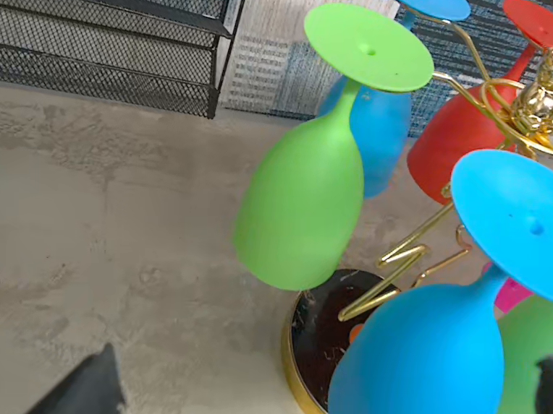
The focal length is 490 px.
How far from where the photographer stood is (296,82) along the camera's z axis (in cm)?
68.6

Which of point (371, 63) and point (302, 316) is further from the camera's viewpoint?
point (302, 316)

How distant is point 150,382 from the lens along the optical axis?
437mm

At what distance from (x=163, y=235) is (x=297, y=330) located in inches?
6.44

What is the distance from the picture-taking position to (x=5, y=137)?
1.795ft

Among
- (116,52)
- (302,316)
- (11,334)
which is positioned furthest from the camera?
(116,52)

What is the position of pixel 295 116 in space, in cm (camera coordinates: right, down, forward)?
(2.9, -13.1, 72.8)

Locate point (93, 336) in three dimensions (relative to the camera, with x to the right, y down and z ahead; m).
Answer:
(-0.149, 0.094, 0.447)

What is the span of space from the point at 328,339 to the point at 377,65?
29.0 centimetres

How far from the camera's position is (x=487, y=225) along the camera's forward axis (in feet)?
0.608

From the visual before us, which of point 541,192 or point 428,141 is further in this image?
point 428,141

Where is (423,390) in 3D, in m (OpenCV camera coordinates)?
(0.071, 0.079, 0.243)

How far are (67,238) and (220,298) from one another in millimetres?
153

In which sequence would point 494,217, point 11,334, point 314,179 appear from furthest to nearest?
1. point 11,334
2. point 314,179
3. point 494,217

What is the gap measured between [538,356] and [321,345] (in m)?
0.216

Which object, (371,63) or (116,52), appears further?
(116,52)

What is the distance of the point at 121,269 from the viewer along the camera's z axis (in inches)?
19.30

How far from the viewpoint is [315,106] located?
2.364 feet

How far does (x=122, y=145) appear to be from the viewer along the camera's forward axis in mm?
582

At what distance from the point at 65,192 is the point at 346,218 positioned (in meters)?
0.329

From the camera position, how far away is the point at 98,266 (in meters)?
0.486

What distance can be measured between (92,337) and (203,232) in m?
0.139

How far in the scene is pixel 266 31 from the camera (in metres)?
0.624
